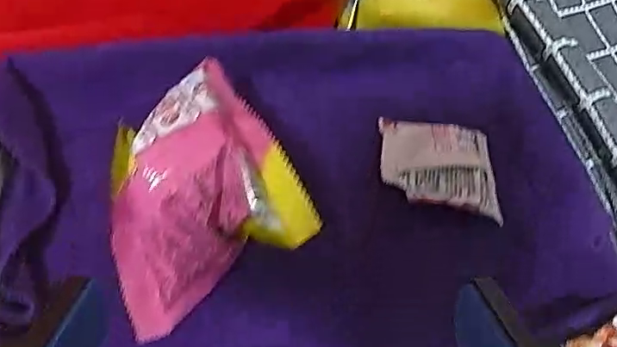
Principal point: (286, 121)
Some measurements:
Write the position of the pink-and-yellow packet relative to the camera as x, y, z, in centimetres, using the axes x right, y down, z forward.
=> (-3.5, 2.8, 21.9)
Determine the vector, in centimetres, from the camera's origin to the small pale sachet, with components along x right, y down, z forward.
=> (9.1, 1.5, 28.8)
